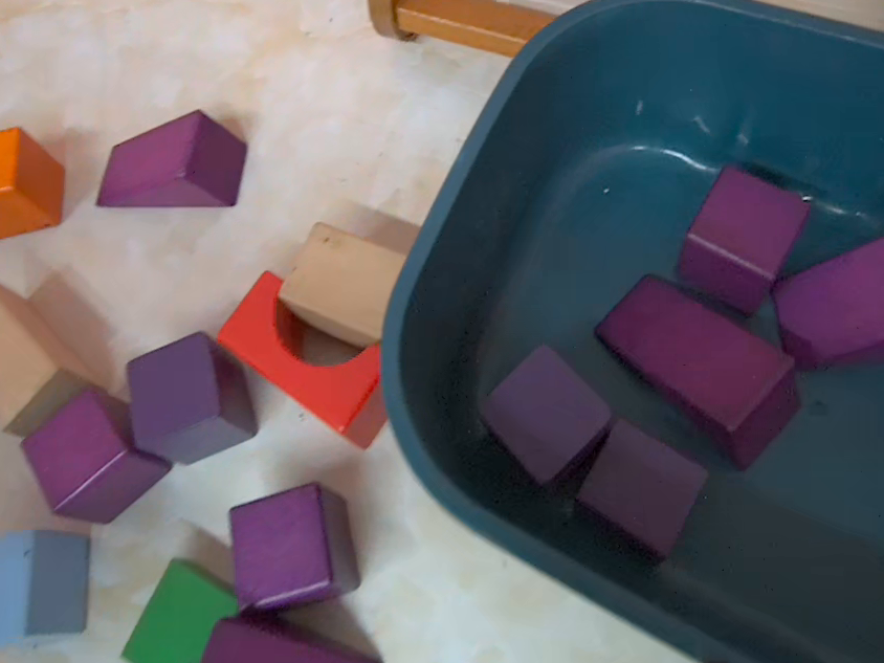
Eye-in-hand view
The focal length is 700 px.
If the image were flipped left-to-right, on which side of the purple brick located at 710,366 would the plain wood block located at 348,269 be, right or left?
right
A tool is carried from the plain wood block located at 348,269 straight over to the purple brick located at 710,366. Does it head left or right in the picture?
right
